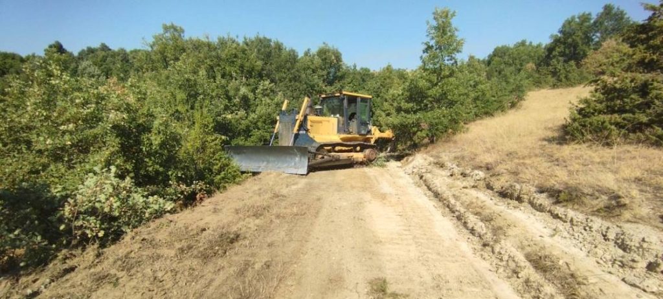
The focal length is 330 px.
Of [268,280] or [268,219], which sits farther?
[268,219]

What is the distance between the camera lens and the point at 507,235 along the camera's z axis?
500 centimetres

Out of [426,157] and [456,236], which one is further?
[426,157]

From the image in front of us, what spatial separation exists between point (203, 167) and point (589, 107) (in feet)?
38.0

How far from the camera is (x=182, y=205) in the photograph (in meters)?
7.56

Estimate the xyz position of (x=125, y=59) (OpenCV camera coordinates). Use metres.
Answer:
(-43.63, -18.90, 69.19)

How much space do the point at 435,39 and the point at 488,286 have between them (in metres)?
13.1

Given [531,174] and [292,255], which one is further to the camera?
[531,174]

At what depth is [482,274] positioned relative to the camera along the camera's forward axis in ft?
13.3

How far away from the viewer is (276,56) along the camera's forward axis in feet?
110

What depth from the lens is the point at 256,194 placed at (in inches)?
298

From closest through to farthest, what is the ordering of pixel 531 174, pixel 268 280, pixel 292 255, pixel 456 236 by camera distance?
pixel 268 280, pixel 292 255, pixel 456 236, pixel 531 174

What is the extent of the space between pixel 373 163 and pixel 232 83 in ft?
24.0

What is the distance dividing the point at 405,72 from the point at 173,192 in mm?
12330

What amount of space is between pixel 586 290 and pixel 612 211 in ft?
6.97

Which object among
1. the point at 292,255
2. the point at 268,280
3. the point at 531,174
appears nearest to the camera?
the point at 268,280

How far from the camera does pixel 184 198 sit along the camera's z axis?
26.2 feet

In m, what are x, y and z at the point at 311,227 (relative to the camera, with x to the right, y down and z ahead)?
(-0.35, 1.33, 5.61)

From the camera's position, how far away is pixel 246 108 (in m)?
15.2

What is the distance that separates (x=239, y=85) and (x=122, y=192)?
10.7 m

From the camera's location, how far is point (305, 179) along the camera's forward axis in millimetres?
9883

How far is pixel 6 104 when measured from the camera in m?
6.93

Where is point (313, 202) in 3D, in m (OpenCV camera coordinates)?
(-0.41, 1.15, 7.18)
